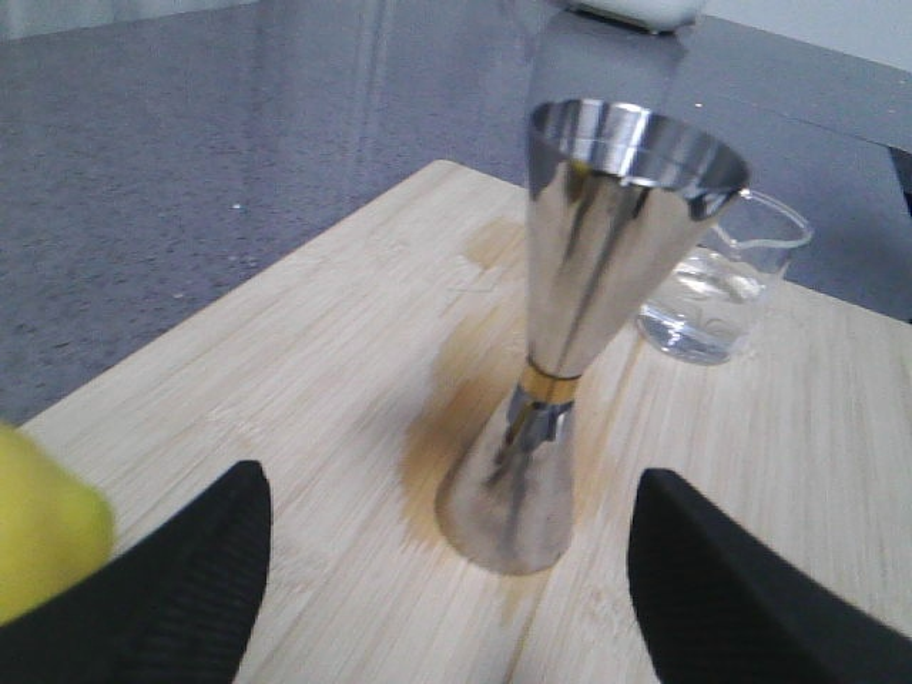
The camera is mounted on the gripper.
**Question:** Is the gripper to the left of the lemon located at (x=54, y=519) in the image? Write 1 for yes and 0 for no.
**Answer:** 0

